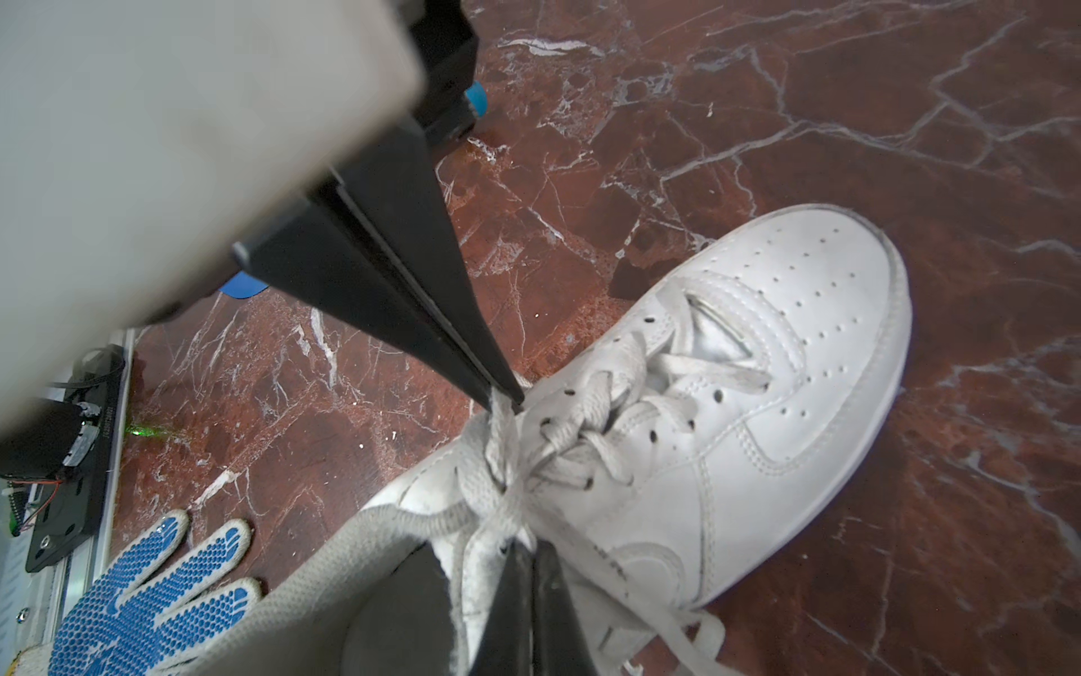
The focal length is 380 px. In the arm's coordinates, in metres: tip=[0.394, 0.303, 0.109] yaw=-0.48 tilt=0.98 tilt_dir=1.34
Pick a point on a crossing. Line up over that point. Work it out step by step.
Crossing: pixel (503, 462)
Spot straight below the gripper: (597, 552)
Gap right in the picture ≈ 0.000 m
Gap up in the picture ≈ 0.020 m
Picture right, in the arm's axes = (cos(yaw), sin(yaw)) = (cos(-0.48), sin(-0.48)) = (0.887, -0.462)
Picture up, in the arm's axes = (-sin(yaw), cos(yaw)) = (0.462, 0.887)
Move = gap right × picture right + gap up × picture up = 0.000 × (0.887, -0.462) + 0.020 × (0.462, 0.887) = (0.009, 0.018) m
Target = tip + move = (0.394, 0.303) + (0.009, 0.018) = (0.403, 0.321) m
Length of the move = √(0.009² + 0.018²) = 0.02012 m
Lined up before moving (within 0.02 m)? 0.02012 ≥ 0.02, so no
